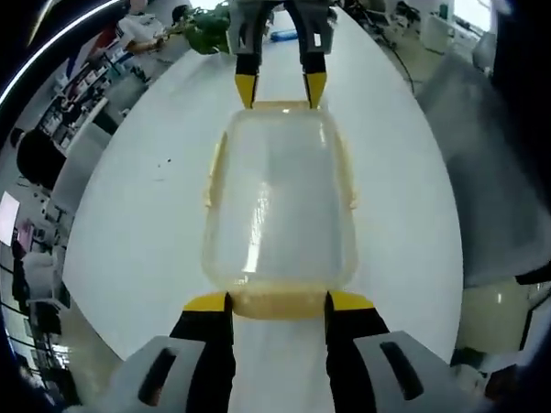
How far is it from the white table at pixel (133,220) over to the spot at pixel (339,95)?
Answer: 55.7 cm
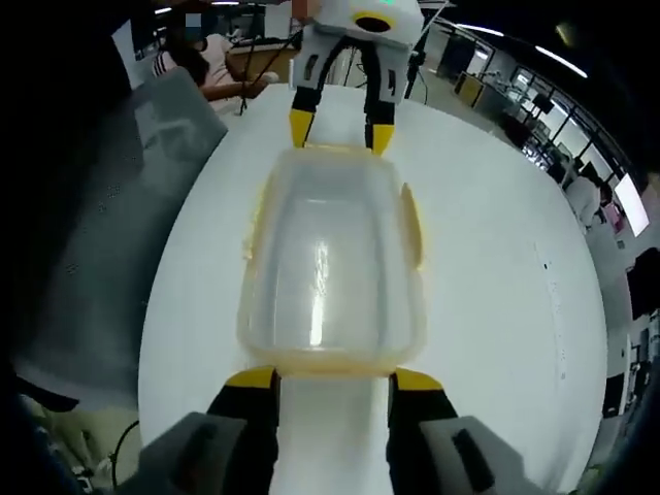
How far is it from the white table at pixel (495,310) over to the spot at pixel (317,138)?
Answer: 35.0 cm
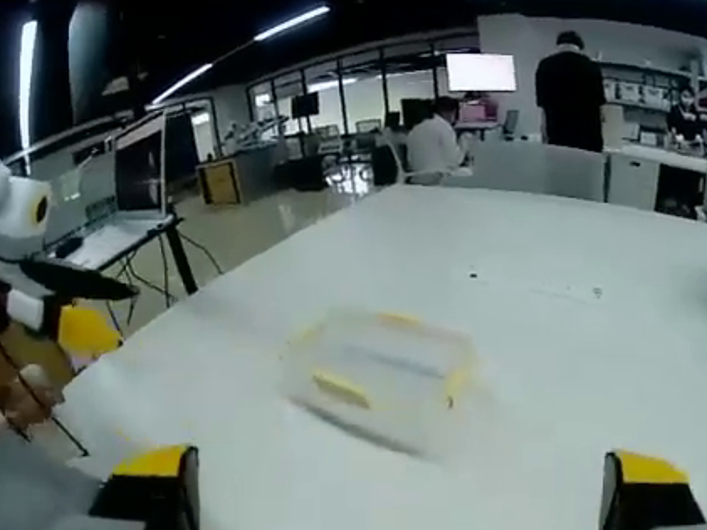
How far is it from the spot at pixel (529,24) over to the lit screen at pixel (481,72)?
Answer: 215.6 cm
